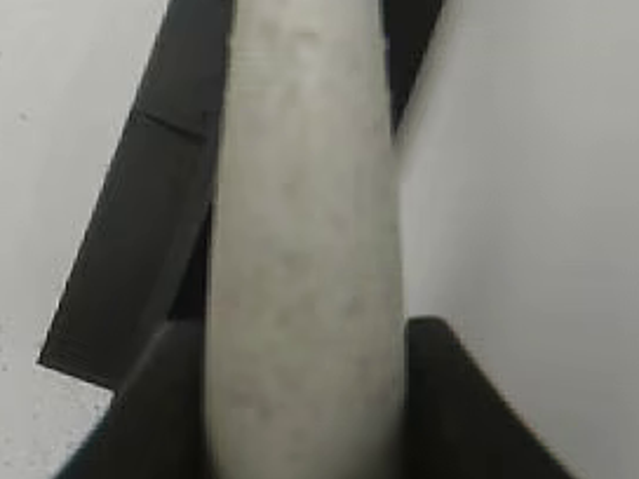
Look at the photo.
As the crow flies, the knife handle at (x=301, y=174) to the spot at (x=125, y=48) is 262 millimetres.
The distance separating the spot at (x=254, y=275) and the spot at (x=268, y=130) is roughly 14 millimetres.
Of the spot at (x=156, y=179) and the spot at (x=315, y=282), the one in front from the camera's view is the spot at (x=315, y=282).
